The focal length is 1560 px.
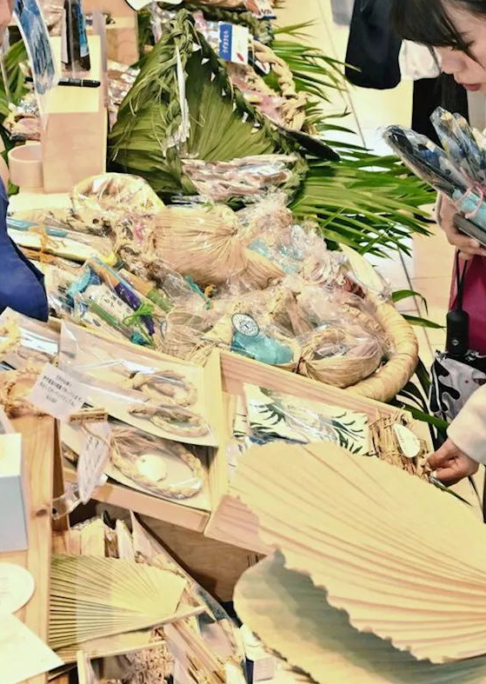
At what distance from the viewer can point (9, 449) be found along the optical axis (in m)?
1.73

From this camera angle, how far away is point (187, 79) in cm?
421

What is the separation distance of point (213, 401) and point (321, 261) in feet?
2.90

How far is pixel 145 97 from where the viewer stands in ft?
13.3

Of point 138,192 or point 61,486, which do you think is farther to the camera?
point 138,192

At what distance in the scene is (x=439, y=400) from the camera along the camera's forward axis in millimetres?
3338

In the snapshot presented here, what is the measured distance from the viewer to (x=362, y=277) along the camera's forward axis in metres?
3.50

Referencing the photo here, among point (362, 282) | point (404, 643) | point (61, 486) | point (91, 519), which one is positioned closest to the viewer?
point (404, 643)

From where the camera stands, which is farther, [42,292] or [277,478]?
[42,292]

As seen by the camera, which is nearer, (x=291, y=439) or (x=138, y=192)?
(x=291, y=439)

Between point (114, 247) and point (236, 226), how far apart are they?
326 millimetres

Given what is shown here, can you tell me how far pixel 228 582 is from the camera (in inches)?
106

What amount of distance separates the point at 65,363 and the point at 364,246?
1.68m

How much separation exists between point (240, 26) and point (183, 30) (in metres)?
0.47

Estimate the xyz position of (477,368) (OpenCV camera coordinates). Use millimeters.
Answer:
(477, 55, 3161)

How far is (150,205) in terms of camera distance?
346 cm

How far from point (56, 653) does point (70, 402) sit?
38 cm

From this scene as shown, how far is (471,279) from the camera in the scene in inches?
122

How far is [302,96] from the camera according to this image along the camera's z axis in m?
4.84

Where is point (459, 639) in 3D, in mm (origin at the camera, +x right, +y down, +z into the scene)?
(226, 309, 1637)

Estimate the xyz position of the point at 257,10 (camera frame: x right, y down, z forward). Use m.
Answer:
(0.05, -1.09, 5.06)

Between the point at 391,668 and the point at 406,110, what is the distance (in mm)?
5118

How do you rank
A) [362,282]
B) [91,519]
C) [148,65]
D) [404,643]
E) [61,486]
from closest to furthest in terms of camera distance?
[404,643] → [61,486] → [91,519] → [362,282] → [148,65]
